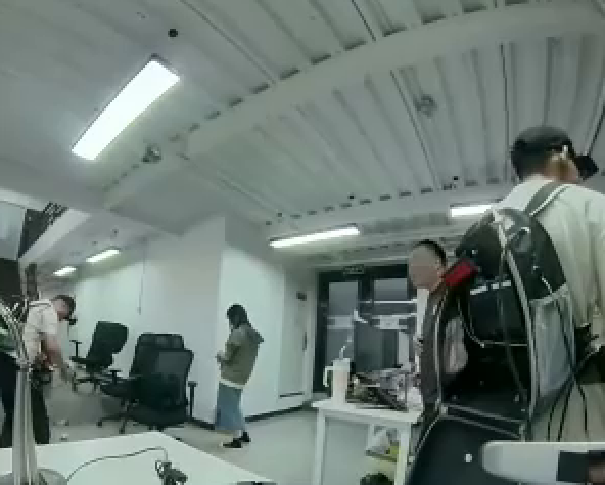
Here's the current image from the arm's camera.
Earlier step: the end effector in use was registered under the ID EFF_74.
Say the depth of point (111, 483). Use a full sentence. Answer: The estimated depth of point (111, 483) from the camera is 0.40 metres.
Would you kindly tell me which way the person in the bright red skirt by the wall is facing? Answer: The skirt of the person by the wall is blue rather than red, and they are facing left.
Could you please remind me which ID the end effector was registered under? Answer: EFF_74
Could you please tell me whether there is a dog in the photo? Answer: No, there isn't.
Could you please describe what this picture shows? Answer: It shows an indoor workspace with a corrugated ceiling and bright strip lights, where several people stand among white tables and black office chairs.
